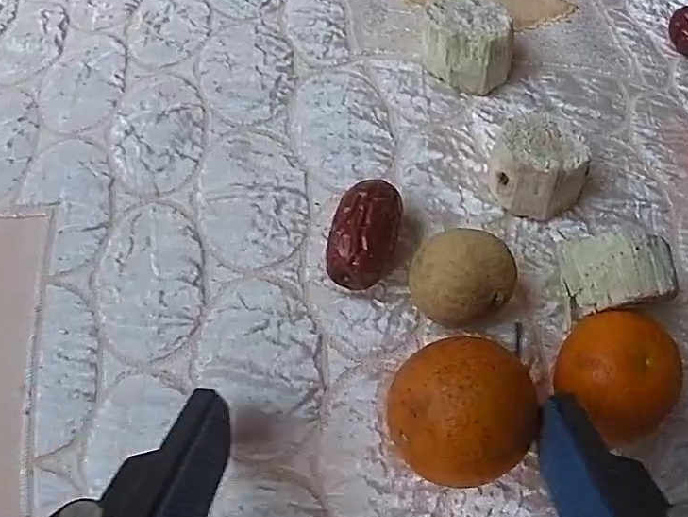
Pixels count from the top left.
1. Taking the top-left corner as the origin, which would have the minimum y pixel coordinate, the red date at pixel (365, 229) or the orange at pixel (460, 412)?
The red date.
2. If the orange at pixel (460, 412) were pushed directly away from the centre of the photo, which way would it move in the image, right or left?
Right.
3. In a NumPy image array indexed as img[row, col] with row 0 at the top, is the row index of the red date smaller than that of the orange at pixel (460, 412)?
Yes.
